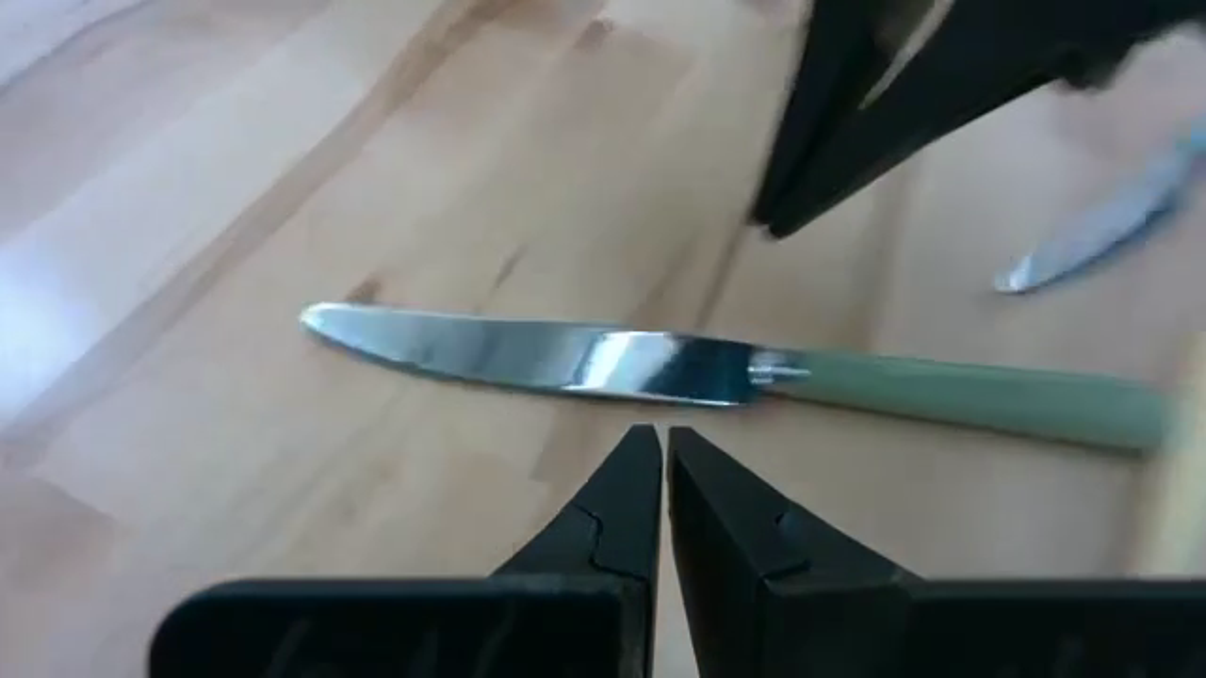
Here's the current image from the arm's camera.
- Say the green handle is blown rightward. Does it drift toward the middle or the edge of the image?
- the edge
- To slide the green handle to the horizontal centre of the photo, which way should it move, right or left?
- left
